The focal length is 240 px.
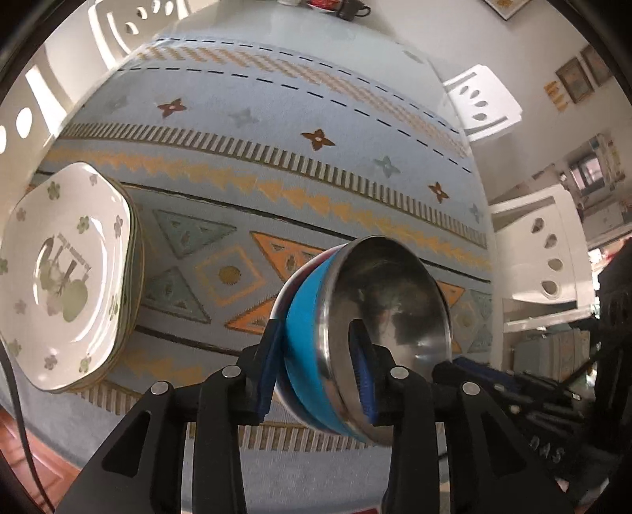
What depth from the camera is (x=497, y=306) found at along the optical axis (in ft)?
1.012

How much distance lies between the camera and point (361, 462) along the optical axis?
0.603 feet

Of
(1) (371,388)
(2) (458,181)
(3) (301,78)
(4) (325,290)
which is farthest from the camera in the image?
(2) (458,181)

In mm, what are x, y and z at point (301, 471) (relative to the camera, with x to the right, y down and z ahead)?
(-11, 194, 166)

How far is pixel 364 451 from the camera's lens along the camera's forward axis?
189mm

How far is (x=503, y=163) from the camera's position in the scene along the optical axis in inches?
36.99

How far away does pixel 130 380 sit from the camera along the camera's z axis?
14.4 cm

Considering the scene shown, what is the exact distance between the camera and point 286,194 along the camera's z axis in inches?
9.36

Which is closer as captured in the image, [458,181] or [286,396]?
[286,396]

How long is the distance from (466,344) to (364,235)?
0.204 meters

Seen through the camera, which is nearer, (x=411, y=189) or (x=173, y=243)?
(x=173, y=243)

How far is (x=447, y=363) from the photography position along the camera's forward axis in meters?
0.130

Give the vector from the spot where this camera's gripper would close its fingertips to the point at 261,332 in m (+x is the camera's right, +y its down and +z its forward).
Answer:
(-0.043, 0.023, 0.065)

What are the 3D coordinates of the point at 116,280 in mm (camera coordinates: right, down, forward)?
(-133, 12, 125)

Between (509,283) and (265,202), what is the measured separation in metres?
0.642

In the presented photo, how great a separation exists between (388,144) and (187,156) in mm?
272

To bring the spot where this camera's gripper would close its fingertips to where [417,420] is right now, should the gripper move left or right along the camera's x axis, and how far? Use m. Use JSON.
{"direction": "right", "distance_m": 0.030}

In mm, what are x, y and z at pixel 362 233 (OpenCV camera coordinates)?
(53, -32, 254)

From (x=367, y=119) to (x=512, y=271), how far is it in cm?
54.3

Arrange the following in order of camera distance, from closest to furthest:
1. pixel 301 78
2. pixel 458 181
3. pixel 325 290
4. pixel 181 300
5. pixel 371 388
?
pixel 371 388, pixel 325 290, pixel 181 300, pixel 301 78, pixel 458 181

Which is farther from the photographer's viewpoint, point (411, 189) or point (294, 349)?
point (411, 189)

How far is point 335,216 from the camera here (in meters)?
0.249

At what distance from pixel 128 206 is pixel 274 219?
13.4 cm

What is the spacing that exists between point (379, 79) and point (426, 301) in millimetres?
475

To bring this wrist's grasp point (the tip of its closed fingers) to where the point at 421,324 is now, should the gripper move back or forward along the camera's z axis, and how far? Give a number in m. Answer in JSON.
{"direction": "forward", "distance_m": 0.032}

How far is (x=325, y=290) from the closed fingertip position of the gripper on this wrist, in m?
0.034

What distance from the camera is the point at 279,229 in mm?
225
